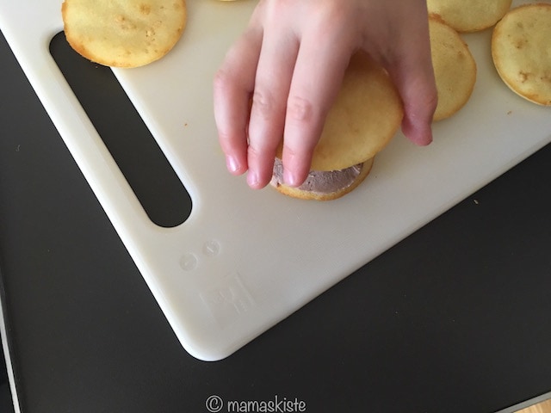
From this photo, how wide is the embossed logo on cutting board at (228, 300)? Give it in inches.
0.8 in
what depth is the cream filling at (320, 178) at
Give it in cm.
39.3 cm
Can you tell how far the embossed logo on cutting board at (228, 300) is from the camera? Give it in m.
0.386 m
